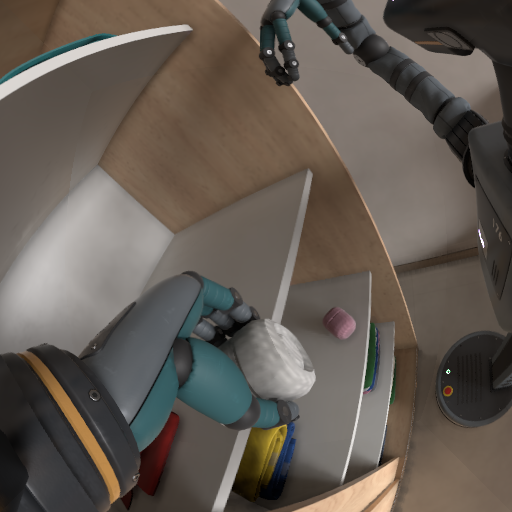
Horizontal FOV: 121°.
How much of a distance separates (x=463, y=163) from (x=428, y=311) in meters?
1.262

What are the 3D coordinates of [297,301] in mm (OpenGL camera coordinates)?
(139, -153, -798)

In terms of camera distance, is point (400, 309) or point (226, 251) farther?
point (400, 309)

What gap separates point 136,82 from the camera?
341 mm

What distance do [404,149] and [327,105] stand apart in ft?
1.278

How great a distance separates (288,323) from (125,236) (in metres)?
0.586

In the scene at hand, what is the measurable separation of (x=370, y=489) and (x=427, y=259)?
4.408 ft

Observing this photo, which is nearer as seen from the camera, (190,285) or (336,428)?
(190,285)

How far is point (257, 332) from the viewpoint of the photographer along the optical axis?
0.521 feet

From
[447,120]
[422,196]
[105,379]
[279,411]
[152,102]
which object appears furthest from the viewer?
[422,196]

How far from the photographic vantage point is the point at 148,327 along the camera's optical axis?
8.4 centimetres

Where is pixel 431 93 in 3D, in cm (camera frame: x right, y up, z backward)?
(29.7, 27.5, -26.9)

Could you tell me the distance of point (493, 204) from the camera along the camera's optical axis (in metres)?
0.169

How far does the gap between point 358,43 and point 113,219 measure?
0.778 metres

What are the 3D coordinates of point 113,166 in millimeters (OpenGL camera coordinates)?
(-436, 274, -621)

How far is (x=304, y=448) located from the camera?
457mm

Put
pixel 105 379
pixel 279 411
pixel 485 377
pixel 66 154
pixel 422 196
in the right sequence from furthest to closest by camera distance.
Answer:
pixel 422 196
pixel 485 377
pixel 66 154
pixel 279 411
pixel 105 379

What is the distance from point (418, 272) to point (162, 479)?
1685 mm

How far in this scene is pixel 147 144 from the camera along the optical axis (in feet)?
1.747

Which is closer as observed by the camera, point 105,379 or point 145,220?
point 105,379

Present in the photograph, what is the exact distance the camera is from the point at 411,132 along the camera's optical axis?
785 mm

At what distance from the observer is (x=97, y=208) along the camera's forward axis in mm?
616

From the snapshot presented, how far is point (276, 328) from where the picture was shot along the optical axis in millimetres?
175
